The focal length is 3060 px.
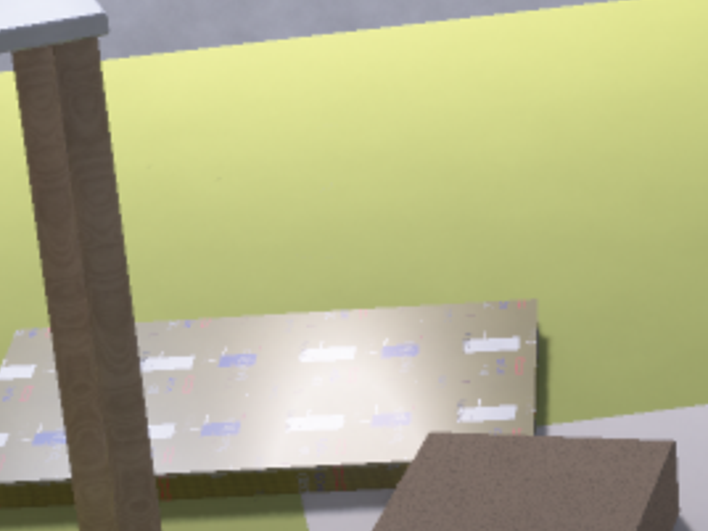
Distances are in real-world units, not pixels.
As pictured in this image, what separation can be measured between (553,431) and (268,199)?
13.27 inches

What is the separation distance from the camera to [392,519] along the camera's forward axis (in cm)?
114.9

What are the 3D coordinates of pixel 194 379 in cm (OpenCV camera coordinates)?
(-7.0, 5.0, 134.0)

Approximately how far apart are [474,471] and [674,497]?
0.080 metres

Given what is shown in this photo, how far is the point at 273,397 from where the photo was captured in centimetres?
131.4

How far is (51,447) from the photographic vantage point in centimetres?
128.6

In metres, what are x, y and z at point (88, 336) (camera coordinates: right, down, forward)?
(-0.102, 0.027, 1.173)

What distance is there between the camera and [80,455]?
3.894 feet

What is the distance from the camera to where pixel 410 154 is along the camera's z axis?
1.621 meters

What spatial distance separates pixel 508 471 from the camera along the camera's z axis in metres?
1.178

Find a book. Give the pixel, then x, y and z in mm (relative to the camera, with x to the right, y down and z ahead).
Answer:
[270, 402], at (-36, 59, 1309)

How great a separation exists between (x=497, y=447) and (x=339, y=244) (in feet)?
1.074

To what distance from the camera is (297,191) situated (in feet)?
5.200

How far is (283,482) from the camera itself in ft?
4.098
